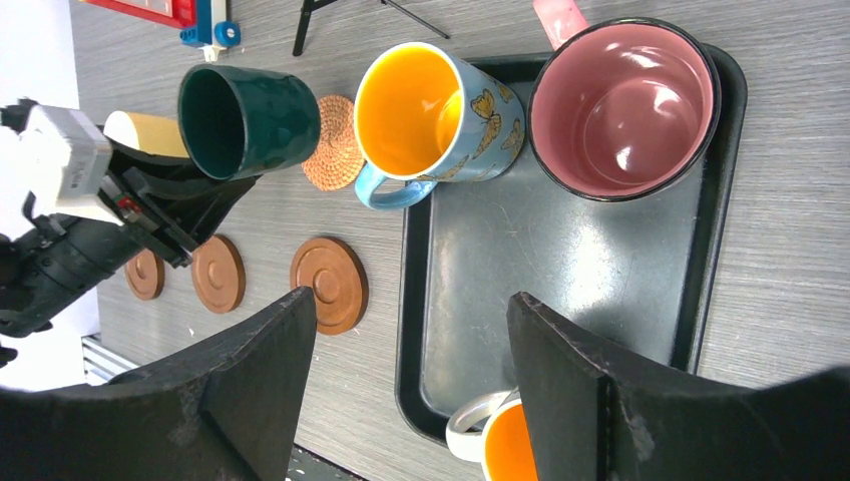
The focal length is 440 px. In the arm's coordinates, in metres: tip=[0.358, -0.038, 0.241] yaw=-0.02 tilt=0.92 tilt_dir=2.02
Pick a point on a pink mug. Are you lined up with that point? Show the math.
Pink mug: at (623, 105)
Spot straight below the gripper: (563, 247)
Gap right in the image: about 0.043 m
Gap up in the image: about 0.104 m
Image right, in the arm's axes = (cos(yaw), sin(yaw)) = (cos(-0.02), sin(-0.02)) = (1.000, -0.020)
Image up, in the arm's axes = (-sin(yaw), cos(yaw)) = (0.020, 1.000)
Move = gap right * image right + gap up * image up = 0.043 * (1.000, -0.020) + 0.104 * (0.020, 1.000) = (0.045, 0.103) m
Goal = tip + move = (0.358, -0.038) + (0.045, 0.103) = (0.403, 0.065) m
Distance to move = sqrt(0.045^2 + 0.103^2) = 0.112 m
Lined up (within 0.02 m)? 0.112 >= 0.02, so no
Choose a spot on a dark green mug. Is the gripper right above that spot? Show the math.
Dark green mug: at (246, 107)
Spot straight below the gripper: (563, 247)
Gap right in the image: about -0.197 m
Gap up in the image: about 0.106 m
Image right, in the arm's axes = (cos(yaw), sin(yaw)) = (cos(-0.02), sin(-0.02)) = (1.000, -0.020)
Image up, in the arm's axes = (-sin(yaw), cos(yaw)) = (0.020, 1.000)
Move = gap right * image right + gap up * image up = -0.197 * (1.000, -0.020) + 0.106 * (0.020, 1.000) = (-0.195, 0.110) m
Goal = tip + move = (0.358, -0.038) + (-0.195, 0.110) = (0.163, 0.072) m
Distance to move = sqrt((-0.195)^2 + 0.110^2) = 0.224 m
Lined up (within 0.02 m)? 0.224 >= 0.02, so no
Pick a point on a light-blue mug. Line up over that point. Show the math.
Light-blue mug: at (438, 114)
Spot straight below the gripper: (563, 247)
Gap right in the image: about -0.085 m
Gap up in the image: about 0.104 m
Image right, in the arm's axes = (cos(yaw), sin(yaw)) = (cos(-0.02), sin(-0.02)) = (1.000, -0.020)
Image up, in the arm's axes = (-sin(yaw), cos(yaw)) = (0.020, 1.000)
Move = gap right * image right + gap up * image up = -0.085 * (1.000, -0.020) + 0.104 * (0.020, 1.000) = (-0.083, 0.106) m
Goal = tip + move = (0.358, -0.038) + (-0.083, 0.106) = (0.275, 0.068) m
Distance to move = sqrt((-0.083)^2 + 0.106^2) = 0.135 m
Lined up before moving (within 0.02 m)? 0.135 >= 0.02, so no
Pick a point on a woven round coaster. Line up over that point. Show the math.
Woven round coaster: at (332, 167)
Spot straight below the gripper: (563, 247)
Gap right in the image: about -0.240 m
Gap up in the image: about 0.075 m
Image right, in the arm's axes = (cos(yaw), sin(yaw)) = (cos(-0.02), sin(-0.02)) = (1.000, -0.020)
Image up, in the arm's axes = (-sin(yaw), cos(yaw)) = (0.020, 1.000)
Move = gap right * image right + gap up * image up = -0.240 * (1.000, -0.020) + 0.075 * (0.020, 1.000) = (-0.238, 0.080) m
Goal = tip + move = (0.358, -0.038) + (-0.238, 0.080) = (0.120, 0.042) m
Distance to move = sqrt((-0.238)^2 + 0.080^2) = 0.251 m
Lined up before moving (within 0.02 m)? 0.251 >= 0.02, so no
